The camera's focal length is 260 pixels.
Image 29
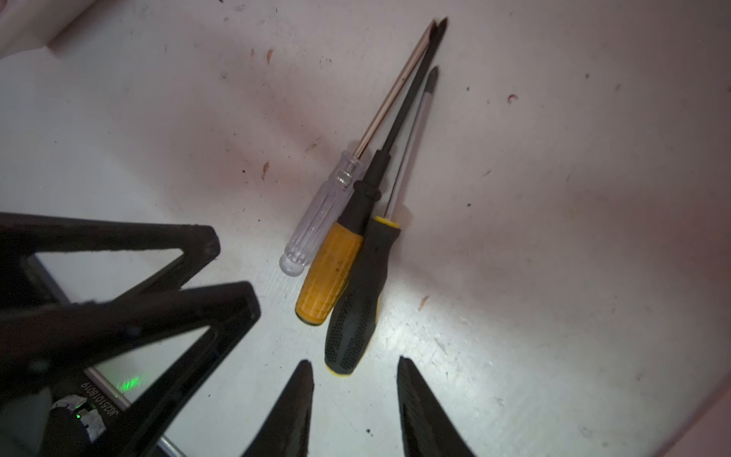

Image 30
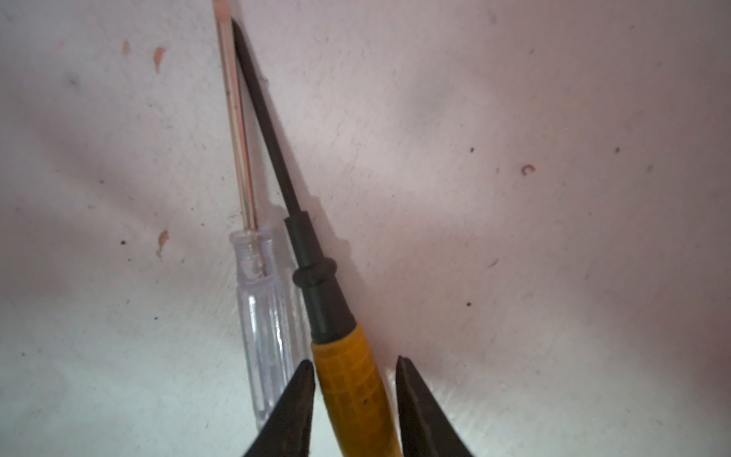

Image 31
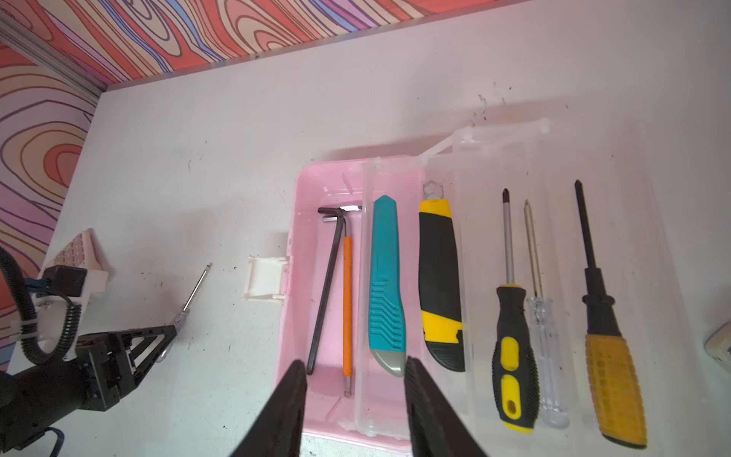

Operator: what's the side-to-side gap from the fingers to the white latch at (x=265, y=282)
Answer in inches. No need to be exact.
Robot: 4 left
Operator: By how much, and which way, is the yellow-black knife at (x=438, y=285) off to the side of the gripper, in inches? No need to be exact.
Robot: 3 right
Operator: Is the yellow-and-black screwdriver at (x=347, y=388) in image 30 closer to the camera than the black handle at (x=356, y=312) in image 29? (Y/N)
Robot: Y
